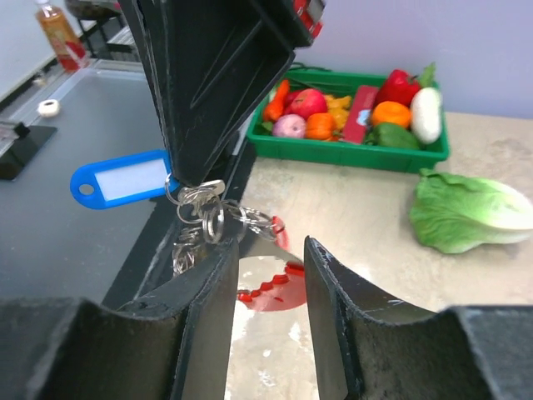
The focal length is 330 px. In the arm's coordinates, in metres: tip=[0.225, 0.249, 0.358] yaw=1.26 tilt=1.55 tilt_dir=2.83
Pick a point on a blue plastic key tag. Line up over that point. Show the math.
Blue plastic key tag: pixel (108, 183)
Going straight down, the gripper lands at: (279, 387)
Offset right in the picture ≈ -0.071 m
Offset up in the picture ≈ 0.019 m
Picture right, in the arm's axes = (cos(yaw), sin(yaw)) = (cos(1.26), sin(1.26)) = (0.306, 0.952)
Picture up, in the arm's axes = (-sin(yaw), cos(yaw)) = (-0.952, 0.306)
Move = offset right × picture right + offset up × picture up = -0.071 × (0.306, 0.952) + 0.019 × (-0.952, 0.306) = (-0.040, -0.062) m
Target = tip + move = (0.225, 0.249) + (-0.040, -0.062) = (0.185, 0.187) m
Distance to move = √((-0.040)² + (-0.062)²) = 0.074 m
Already lined up (within 0.02 m)? 0.074 ≥ 0.02, so no
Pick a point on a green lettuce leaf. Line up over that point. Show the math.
Green lettuce leaf: pixel (460, 212)
Going straight down, the gripper lands at: (279, 387)
Offset right in the picture ≈ 0.270 m
Offset up in the picture ≈ 0.213 m
Picture right, in the arm's axes = (cos(yaw), sin(yaw)) = (cos(1.26), sin(1.26)) = (0.306, 0.952)
Picture up, in the arm's axes = (-sin(yaw), cos(yaw)) = (-0.952, 0.306)
Move = offset right × picture right + offset up × picture up = 0.270 × (0.306, 0.952) + 0.213 × (-0.952, 0.306) = (-0.120, 0.322) m
Target = tip + move = (0.225, 0.249) + (-0.120, 0.322) = (0.105, 0.571) m
Distance to move = √((-0.120)² + 0.322²) = 0.344 m
Already lined up (within 0.02 m)? 0.344 ≥ 0.02, so no
